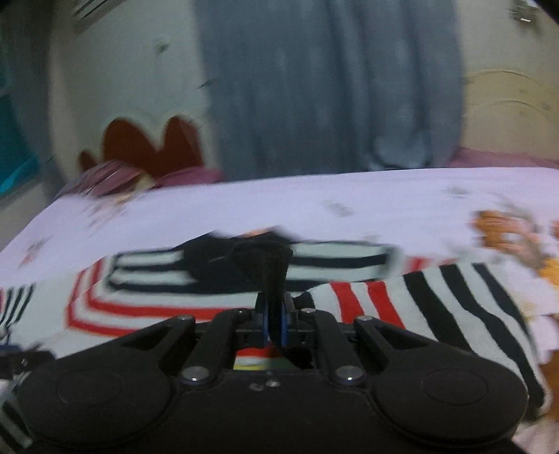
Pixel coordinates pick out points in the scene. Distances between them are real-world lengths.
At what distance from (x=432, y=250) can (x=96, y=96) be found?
7.833ft

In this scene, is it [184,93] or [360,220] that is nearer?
[360,220]

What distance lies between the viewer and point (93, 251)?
40.6 centimetres

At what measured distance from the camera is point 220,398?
4.9 cm

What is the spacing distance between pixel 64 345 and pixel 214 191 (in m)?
0.413

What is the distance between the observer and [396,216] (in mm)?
350

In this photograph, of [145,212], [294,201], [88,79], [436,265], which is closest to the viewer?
[436,265]

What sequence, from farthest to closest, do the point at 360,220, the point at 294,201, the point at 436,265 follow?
1. the point at 294,201
2. the point at 360,220
3. the point at 436,265

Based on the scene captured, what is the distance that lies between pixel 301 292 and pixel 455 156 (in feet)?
4.968

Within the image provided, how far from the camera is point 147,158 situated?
1688 millimetres

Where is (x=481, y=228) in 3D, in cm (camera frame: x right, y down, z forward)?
(29.4, -1.4, 28.5)

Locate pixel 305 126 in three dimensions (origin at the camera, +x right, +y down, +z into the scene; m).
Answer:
(0.171, -0.641, 1.395)

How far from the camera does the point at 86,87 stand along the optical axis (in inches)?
58.13

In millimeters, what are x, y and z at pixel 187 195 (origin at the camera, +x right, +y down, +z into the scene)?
(-198, -96, 547)

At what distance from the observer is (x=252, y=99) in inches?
53.18

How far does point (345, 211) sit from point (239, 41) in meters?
1.383

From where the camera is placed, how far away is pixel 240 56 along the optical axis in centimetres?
122.0

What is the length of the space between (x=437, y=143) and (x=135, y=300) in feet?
5.124

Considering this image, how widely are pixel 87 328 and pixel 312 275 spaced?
28.5cm

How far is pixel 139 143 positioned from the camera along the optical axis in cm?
164.5

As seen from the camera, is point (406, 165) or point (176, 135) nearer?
point (406, 165)

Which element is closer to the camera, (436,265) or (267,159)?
(436,265)

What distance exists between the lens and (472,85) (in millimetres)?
1009
